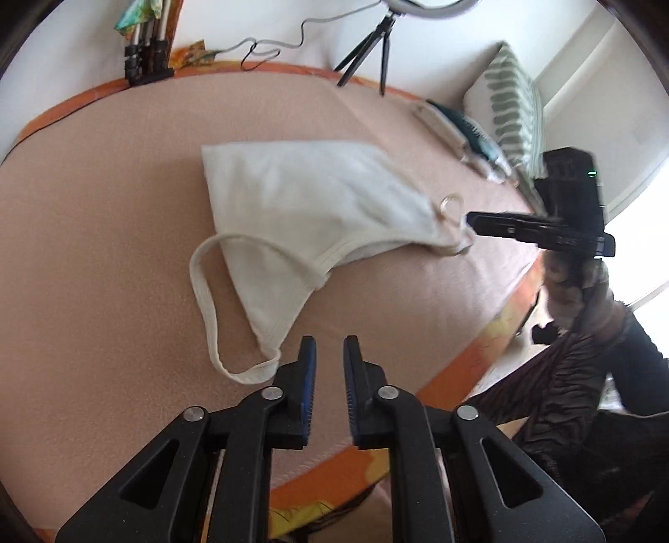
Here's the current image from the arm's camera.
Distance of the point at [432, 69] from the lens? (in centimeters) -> 56.7 cm.
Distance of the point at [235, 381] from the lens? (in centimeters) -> 14.8 cm.
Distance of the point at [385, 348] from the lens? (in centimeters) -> 20.0 cm.
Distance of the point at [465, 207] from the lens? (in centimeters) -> 36.2 cm.
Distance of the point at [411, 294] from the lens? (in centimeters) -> 23.3 cm.
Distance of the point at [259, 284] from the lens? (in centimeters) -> 14.7 cm.
